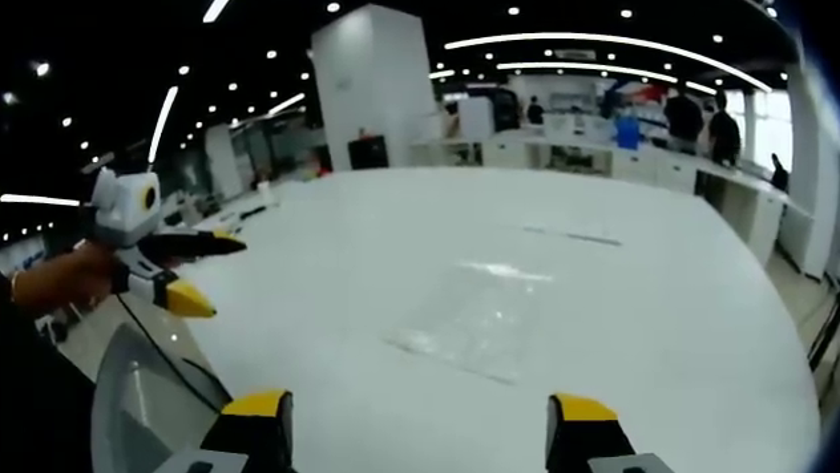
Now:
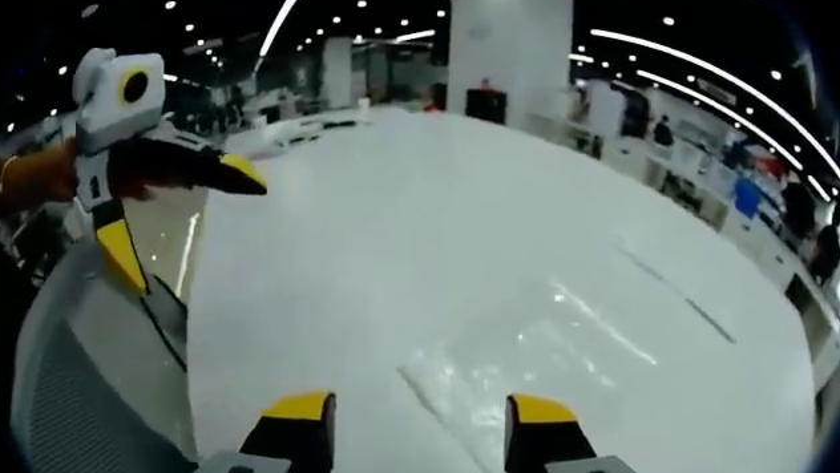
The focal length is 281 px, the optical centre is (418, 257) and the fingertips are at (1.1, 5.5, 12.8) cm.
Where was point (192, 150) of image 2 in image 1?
[191, 235]
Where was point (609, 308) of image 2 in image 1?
[522, 265]
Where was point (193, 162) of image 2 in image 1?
[194, 244]
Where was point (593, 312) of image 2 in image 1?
[510, 271]
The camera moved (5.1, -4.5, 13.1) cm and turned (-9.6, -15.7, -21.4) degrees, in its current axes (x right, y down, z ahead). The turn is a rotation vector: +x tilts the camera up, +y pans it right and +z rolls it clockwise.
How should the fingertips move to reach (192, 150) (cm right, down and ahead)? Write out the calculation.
Same point in image 1: (191, 235)
Lens distortion: too large to triangulate
Estimated depth ≈ 17.0 cm
Right of the camera ≈ -19.5 cm
Down from the camera ≈ -9.2 cm
Offset = (right, down, depth) − fingertips = (-19.5, -9.2, 17.0) − (1.1, 5.5, 12.8) = (-20.6, -14.7, 4.2) cm
Between the fingers? no
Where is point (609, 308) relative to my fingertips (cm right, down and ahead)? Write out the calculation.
Same point in image 1: (522, 265)
Lens distortion: too large to triangulate
Estimated depth ≈ 26.9 cm
Right of the camera ≈ 22.3 cm
Down from the camera ≈ 6.1 cm
Offset = (right, down, depth) − fingertips = (22.3, 6.1, 26.9) − (1.1, 5.5, 12.8) = (21.2, 0.6, 14.1) cm
Between the fingers? no
